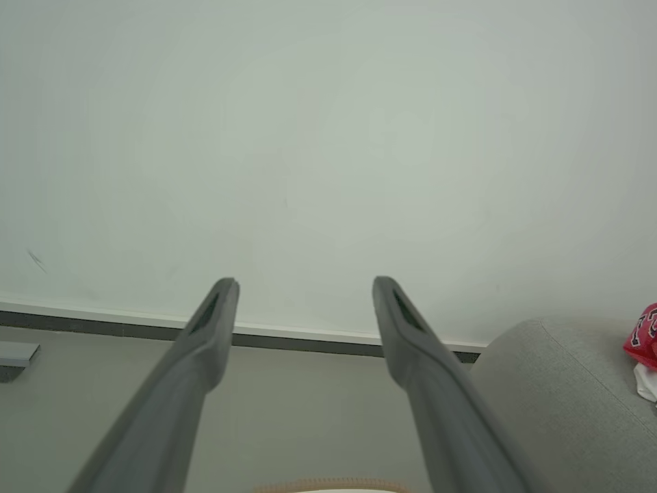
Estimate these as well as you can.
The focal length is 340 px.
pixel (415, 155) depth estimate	0.665 m
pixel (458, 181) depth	0.707 m
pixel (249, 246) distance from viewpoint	0.683 m
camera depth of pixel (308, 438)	0.633 m
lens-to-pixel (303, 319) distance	0.800 m
